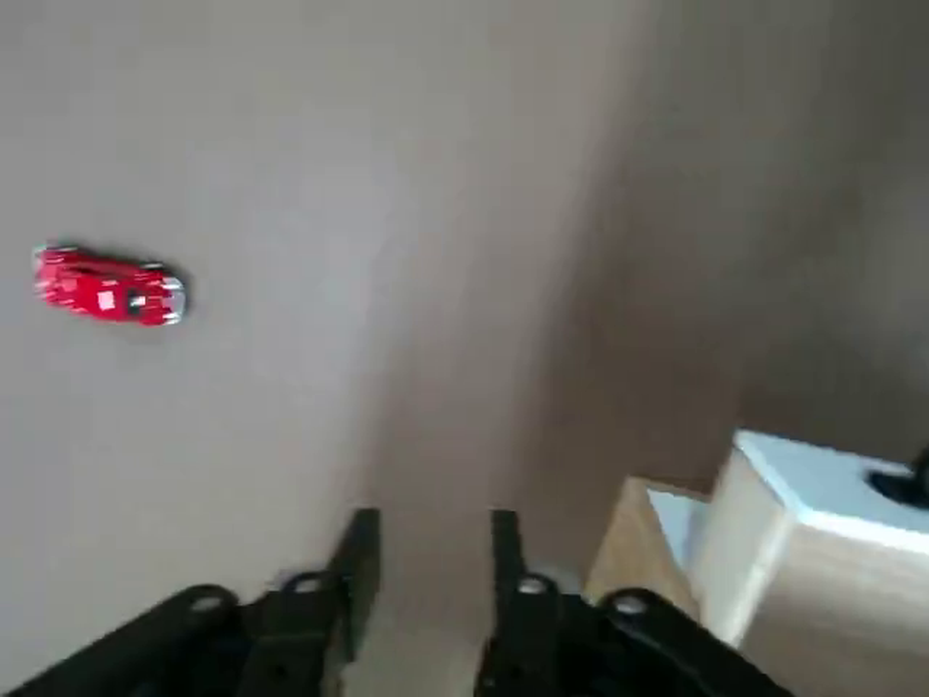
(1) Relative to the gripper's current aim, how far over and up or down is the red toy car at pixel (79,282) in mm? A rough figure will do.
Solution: 284 mm to the left, 72 mm up
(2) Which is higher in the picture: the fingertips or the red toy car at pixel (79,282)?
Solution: the red toy car at pixel (79,282)
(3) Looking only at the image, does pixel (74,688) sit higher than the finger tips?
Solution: no
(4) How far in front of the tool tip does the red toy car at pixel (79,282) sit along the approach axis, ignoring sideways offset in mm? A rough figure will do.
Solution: ~265 mm
